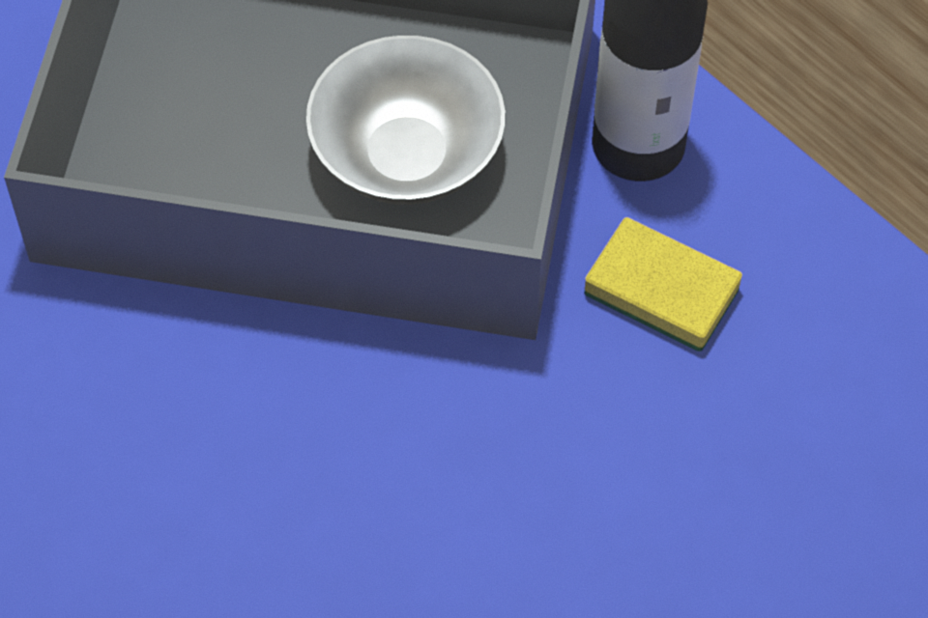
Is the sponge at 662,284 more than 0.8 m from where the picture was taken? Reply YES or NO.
YES.
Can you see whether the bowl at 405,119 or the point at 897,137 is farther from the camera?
The point at 897,137.
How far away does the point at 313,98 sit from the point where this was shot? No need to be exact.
Approximately 1.8 m.
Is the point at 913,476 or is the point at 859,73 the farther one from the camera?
The point at 859,73.
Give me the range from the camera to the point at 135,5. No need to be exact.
Approximately 1.9 m.
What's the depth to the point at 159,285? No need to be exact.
Approximately 1.8 m.
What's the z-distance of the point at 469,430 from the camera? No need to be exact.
Approximately 1.7 m.
